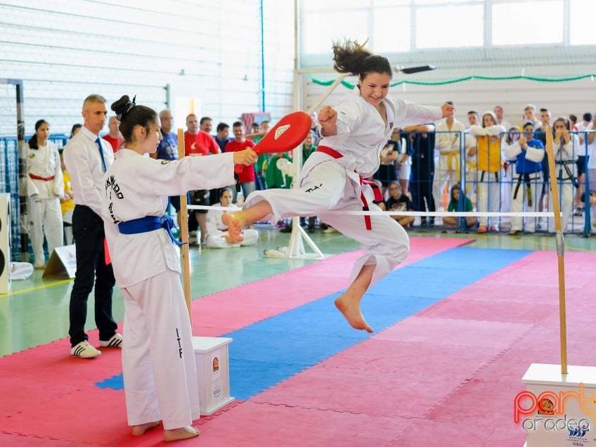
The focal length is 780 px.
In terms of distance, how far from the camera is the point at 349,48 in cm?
425

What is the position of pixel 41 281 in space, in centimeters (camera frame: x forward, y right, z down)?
(797, -263, 59)

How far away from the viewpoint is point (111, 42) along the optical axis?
11.6 meters

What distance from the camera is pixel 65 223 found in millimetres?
9467

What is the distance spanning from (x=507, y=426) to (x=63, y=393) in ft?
7.86

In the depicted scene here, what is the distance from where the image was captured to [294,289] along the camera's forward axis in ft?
24.2

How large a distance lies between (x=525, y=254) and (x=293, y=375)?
18.0 ft

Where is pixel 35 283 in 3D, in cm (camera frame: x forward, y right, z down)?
(786, -265, 61)

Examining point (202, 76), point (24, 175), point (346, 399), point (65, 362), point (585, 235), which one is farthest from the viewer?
point (202, 76)

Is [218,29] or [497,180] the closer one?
[497,180]

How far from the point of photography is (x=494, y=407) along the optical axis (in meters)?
3.94

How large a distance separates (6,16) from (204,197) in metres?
3.36

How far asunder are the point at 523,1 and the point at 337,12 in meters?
3.94

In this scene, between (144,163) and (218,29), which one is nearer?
(144,163)

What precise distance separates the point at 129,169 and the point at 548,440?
216cm

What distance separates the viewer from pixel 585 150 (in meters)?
10.8

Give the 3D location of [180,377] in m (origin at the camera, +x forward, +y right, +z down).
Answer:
(3.60, -0.55, 0.71)

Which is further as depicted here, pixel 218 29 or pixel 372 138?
pixel 218 29

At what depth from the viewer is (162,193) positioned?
11.4 ft

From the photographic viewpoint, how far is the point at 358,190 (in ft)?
14.1

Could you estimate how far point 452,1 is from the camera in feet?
52.4

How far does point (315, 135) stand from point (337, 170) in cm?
840

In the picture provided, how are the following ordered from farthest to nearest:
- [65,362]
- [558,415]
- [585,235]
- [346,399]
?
1. [585,235]
2. [65,362]
3. [346,399]
4. [558,415]
